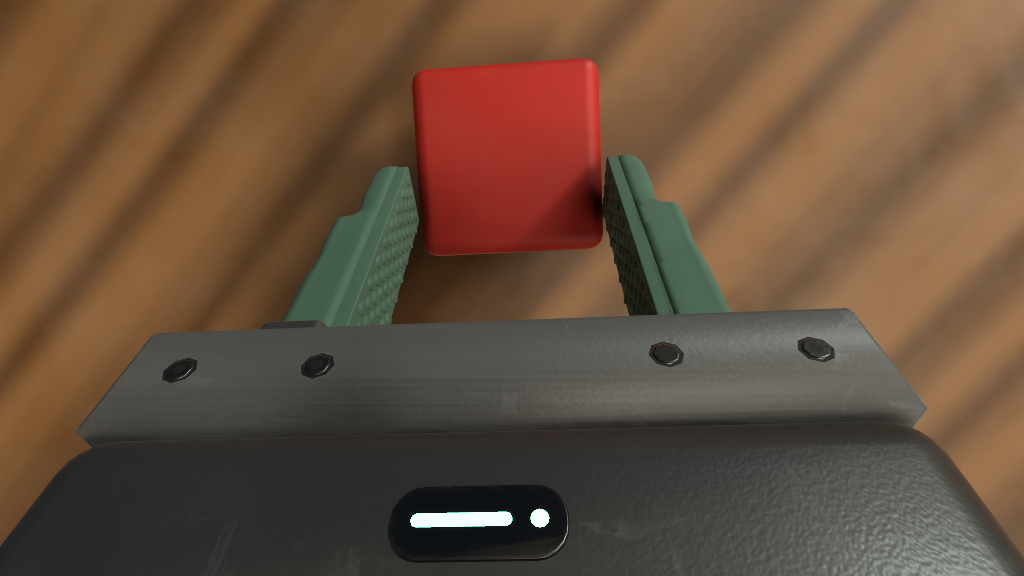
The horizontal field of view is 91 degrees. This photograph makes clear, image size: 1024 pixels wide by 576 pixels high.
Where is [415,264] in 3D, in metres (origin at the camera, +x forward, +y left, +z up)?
(0.231, 0.044, 0.011)

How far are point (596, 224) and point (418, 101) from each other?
2.70 inches

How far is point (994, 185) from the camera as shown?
211mm

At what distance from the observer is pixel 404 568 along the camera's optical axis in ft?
0.166

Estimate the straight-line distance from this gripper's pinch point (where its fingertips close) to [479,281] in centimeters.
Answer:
7.6

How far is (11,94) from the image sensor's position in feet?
0.772

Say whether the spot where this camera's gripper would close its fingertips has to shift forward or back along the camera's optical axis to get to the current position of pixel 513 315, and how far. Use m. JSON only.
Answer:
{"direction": "forward", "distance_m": 0.070}

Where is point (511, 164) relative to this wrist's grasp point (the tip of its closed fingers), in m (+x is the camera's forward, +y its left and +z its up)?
(-0.001, -0.001, 0.008)

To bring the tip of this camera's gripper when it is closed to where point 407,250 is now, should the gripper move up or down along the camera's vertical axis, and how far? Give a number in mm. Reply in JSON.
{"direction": "down", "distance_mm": 20}

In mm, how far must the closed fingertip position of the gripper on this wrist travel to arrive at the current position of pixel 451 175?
19

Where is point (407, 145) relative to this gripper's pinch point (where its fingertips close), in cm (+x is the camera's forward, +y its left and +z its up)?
(6.5, 4.5, 3.2)

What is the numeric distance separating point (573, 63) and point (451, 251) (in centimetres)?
7.0

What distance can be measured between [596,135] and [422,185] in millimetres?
57

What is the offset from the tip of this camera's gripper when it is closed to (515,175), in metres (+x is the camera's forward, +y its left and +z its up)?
(-0.001, -0.002, 0.004)

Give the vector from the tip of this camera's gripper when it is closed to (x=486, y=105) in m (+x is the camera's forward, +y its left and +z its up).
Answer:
(-0.003, 0.007, 0.026)

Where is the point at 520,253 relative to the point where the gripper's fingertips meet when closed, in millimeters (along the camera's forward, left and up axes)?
(66, -5, -16)

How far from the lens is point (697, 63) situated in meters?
0.214

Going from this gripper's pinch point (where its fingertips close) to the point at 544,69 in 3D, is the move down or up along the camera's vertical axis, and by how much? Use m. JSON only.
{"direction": "up", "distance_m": 0.036}

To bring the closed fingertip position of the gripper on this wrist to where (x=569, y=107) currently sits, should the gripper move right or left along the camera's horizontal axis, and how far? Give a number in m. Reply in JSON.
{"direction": "right", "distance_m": 0.019}

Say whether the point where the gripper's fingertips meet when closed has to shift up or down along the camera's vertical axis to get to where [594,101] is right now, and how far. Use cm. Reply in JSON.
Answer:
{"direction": "up", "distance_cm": 2.7}
